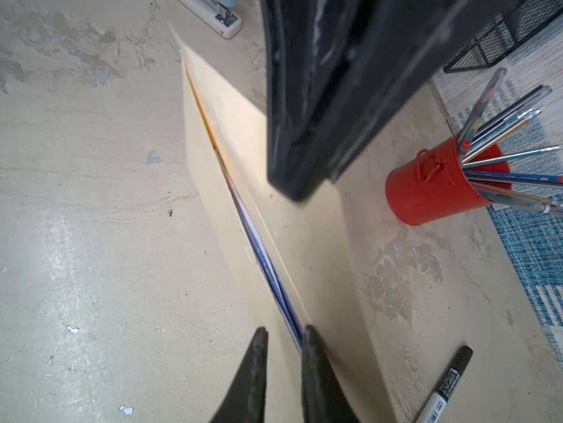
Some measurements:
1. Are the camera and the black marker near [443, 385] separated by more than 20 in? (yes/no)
no
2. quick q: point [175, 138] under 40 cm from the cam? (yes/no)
yes
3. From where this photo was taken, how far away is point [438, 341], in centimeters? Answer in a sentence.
The camera sees point [438, 341] at a depth of 34.1 cm.
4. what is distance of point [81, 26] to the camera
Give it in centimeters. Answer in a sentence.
Point [81, 26] is at a depth of 28.8 cm.
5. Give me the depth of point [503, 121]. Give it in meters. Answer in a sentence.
From the viewpoint of this photo, point [503, 121] is 0.280 m away.
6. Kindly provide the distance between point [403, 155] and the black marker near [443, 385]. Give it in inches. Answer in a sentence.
distance from point [403, 155] to the black marker near [443, 385] is roughly 12.7 in
